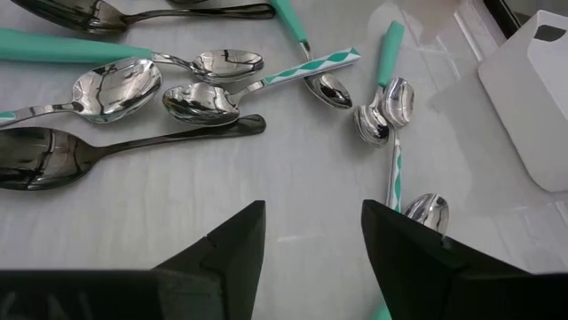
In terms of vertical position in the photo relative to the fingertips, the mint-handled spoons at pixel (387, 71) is further up.
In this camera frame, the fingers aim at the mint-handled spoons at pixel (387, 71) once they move up.
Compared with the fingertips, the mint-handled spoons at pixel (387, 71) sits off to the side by 3.6 inches right.
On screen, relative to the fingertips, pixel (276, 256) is lower.
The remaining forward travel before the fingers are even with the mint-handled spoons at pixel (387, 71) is 8.1 inches.
